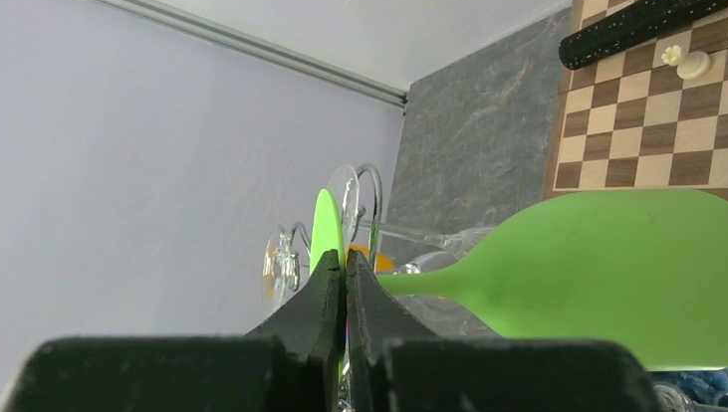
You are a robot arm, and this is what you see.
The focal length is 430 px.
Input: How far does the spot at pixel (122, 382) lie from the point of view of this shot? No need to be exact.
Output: About 3 centimeters.
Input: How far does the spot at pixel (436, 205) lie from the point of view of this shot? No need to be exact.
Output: About 76 centimeters.
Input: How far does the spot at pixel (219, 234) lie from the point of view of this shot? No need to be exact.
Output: About 84 centimeters.
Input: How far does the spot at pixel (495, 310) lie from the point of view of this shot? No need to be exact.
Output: About 17 centimeters.
